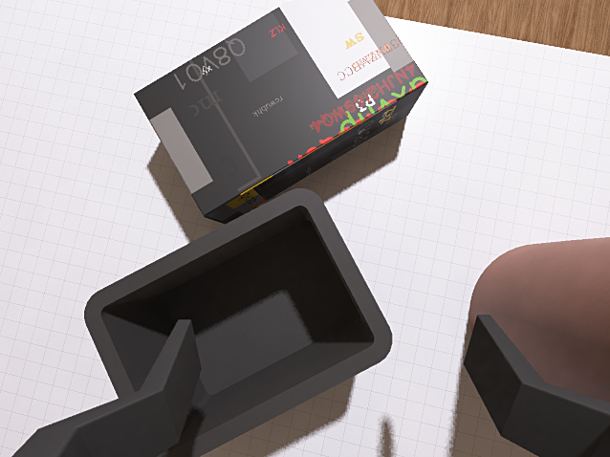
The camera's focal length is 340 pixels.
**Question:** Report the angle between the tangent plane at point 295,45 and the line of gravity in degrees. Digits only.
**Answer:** 90

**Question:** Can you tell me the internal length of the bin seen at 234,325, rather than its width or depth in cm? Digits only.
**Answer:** 10.0

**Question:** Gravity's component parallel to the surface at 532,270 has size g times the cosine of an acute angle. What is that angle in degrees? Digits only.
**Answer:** 1

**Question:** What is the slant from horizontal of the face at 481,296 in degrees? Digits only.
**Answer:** 88

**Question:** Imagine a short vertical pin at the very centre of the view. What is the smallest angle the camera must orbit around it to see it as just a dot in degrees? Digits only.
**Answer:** 5

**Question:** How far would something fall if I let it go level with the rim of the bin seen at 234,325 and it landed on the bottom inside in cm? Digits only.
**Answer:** 5.9

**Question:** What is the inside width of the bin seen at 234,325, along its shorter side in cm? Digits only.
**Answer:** 6.6

